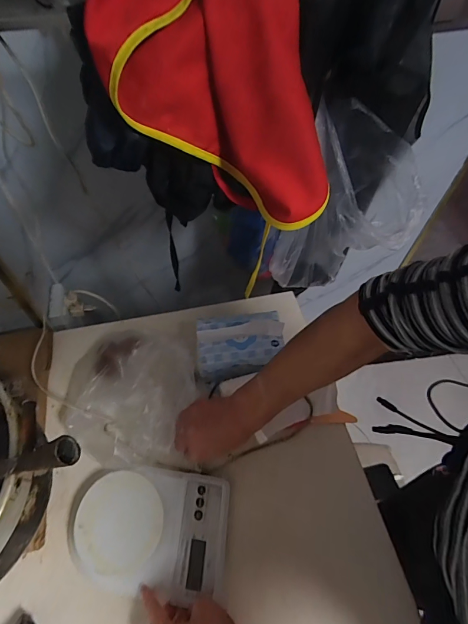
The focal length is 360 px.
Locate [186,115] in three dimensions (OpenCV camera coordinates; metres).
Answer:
(-0.050, -0.203, 0.354)

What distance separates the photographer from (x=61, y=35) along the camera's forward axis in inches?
15.82

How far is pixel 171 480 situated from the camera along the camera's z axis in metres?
0.542

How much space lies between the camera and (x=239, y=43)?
0.312 meters

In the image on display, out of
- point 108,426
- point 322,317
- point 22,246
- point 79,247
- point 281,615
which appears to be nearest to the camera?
point 322,317

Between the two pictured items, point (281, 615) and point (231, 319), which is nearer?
point (281, 615)

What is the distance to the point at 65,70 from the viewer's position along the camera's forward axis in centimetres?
46.1

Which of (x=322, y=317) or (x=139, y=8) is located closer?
(x=139, y=8)

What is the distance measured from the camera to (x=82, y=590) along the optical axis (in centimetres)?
48.5

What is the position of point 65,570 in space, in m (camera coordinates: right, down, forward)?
(-0.223, 0.335, 0.493)

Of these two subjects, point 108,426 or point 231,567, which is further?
point 108,426

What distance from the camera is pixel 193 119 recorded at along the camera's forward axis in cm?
35.9

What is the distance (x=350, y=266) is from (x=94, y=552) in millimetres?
792

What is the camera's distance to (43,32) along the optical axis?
393mm

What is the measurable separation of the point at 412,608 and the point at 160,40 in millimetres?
685

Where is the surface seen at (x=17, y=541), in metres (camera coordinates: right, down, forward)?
(-0.256, 0.266, 0.433)

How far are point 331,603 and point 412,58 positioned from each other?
66.6 cm

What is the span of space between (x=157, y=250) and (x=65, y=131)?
0.312m

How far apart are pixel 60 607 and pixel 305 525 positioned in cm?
33.0

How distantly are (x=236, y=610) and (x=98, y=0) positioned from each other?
2.218 feet

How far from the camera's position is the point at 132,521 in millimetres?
508

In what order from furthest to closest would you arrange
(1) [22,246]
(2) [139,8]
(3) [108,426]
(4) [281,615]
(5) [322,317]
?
(1) [22,246], (3) [108,426], (4) [281,615], (5) [322,317], (2) [139,8]

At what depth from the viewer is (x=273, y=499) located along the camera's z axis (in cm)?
55.2
